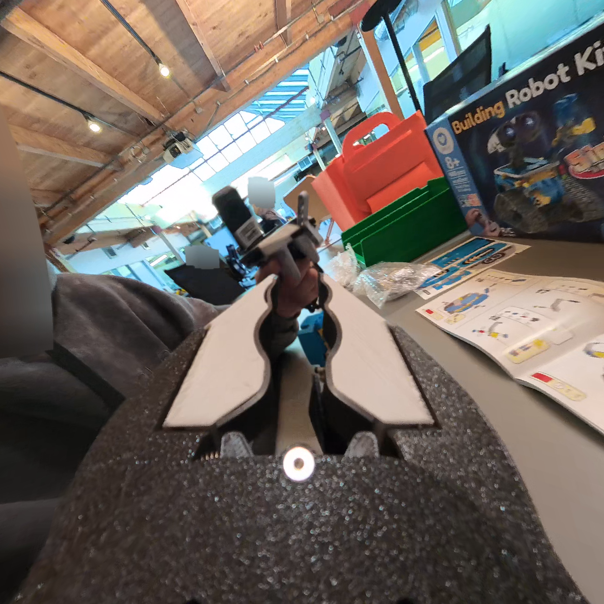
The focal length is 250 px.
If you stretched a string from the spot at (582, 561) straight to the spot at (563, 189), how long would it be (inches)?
They're about 14.5 in apart.
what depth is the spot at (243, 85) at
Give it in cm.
Roughly 435.7 cm from the viewpoint.
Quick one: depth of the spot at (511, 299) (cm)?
Estimated at 29.7 cm.
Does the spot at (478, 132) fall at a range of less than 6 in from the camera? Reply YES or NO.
NO
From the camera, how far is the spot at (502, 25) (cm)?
Roughly 365.2 cm from the viewpoint.
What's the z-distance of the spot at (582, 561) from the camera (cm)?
Somewhere near 13.4 cm.
